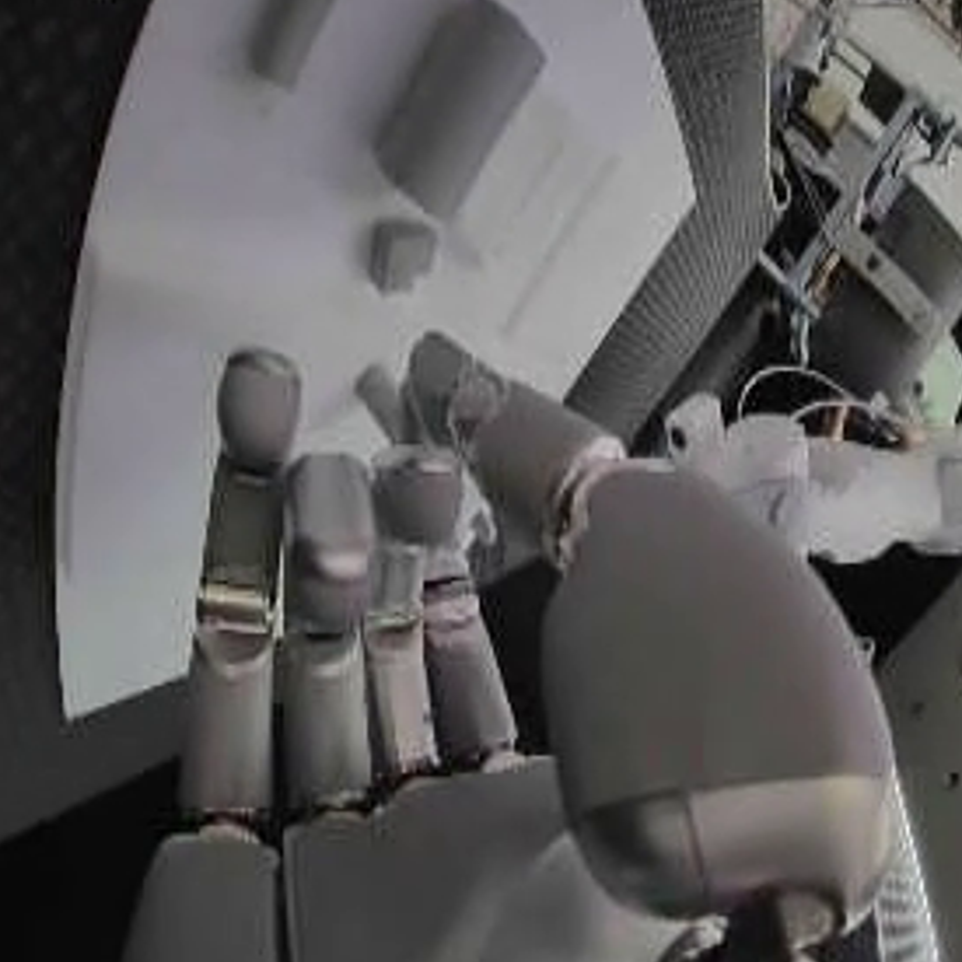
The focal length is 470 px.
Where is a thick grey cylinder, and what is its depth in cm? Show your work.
Pixel: (481, 64)
Edges: (404, 190), (509, 16)
Apparent span = sqrt((509 - 404)**2 + (190 - 16)**2) = 203 px
Actual span ~ 5.4 cm
Distance from the camera = focal length * actual span / apparent span = 470 * 5.4 / 203 = 12.5 cm
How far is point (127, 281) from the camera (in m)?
0.107
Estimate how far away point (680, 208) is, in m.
0.366
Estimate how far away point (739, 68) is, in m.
0.276
